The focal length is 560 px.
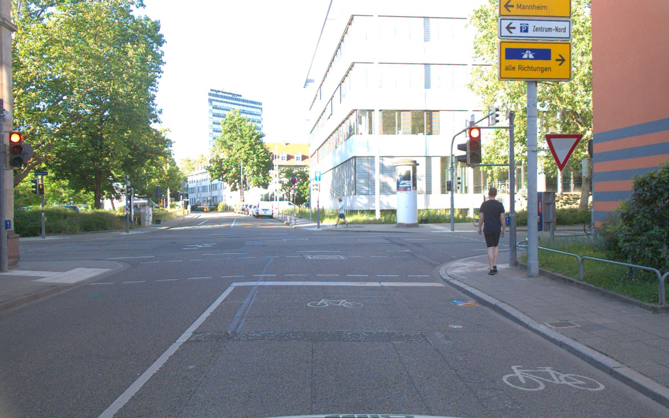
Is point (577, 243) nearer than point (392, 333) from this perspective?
No

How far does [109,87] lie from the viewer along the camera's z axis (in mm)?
34643

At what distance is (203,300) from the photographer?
31.1 ft

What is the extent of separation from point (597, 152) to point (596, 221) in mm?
6185

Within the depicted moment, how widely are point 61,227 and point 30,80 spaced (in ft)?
28.1

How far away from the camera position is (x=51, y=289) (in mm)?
11117

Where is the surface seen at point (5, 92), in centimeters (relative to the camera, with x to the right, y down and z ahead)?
(-840, -271, 1412)

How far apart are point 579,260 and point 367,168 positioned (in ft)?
118

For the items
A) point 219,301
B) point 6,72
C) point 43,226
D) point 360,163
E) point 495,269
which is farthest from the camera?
point 360,163

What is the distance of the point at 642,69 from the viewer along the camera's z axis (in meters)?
15.1

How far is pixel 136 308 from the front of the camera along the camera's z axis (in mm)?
9125

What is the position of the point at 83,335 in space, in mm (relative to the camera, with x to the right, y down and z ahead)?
(-3255, 1571, 7131)

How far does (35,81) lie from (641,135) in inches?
1131

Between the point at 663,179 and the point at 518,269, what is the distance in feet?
14.6

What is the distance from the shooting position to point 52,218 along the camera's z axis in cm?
3500

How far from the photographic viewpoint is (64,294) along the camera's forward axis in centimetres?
1098

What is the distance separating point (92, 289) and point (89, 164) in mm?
33569

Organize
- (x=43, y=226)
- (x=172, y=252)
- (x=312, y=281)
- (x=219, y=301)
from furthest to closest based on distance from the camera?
1. (x=43, y=226)
2. (x=172, y=252)
3. (x=312, y=281)
4. (x=219, y=301)

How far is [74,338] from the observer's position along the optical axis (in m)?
7.07

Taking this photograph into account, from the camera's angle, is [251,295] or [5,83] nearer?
[251,295]

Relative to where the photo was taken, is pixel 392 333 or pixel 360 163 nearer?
pixel 392 333

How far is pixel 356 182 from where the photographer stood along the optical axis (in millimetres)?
47086

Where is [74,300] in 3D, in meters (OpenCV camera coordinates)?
(-4.78, 1.63, 10.13)
